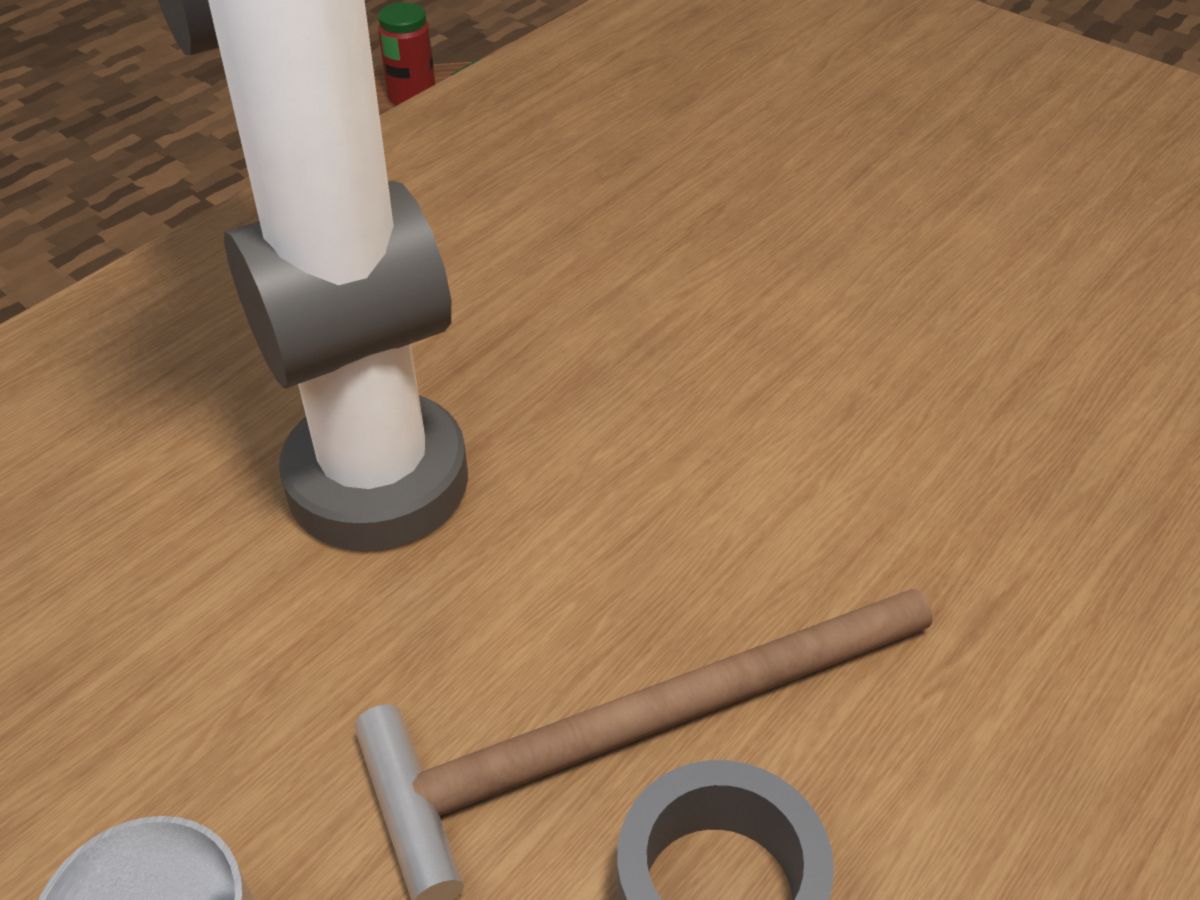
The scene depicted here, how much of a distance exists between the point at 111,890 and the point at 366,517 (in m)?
0.261

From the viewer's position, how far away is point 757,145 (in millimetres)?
1113

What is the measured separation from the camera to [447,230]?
3.364ft

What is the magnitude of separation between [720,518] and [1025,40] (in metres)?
0.729

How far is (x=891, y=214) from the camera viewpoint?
1039 mm

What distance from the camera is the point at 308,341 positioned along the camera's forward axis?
66.1 cm

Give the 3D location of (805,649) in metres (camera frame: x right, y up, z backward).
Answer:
(0.118, -0.115, -0.704)

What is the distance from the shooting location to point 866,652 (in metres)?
0.732

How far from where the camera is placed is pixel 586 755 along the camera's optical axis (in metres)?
0.669

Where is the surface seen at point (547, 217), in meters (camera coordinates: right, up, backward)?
(-0.044, 0.197, -1.037)

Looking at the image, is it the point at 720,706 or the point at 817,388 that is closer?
the point at 720,706

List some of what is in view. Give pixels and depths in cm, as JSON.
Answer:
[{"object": "hammer", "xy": [593, 733], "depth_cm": 66.8}]

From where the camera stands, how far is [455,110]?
3.794 ft

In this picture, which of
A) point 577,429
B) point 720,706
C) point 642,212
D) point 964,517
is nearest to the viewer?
point 720,706

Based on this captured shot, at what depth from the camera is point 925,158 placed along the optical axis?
109.7cm

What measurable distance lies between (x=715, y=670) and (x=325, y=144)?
352mm

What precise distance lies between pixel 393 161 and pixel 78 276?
64.88 inches

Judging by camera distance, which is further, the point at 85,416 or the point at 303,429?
the point at 85,416
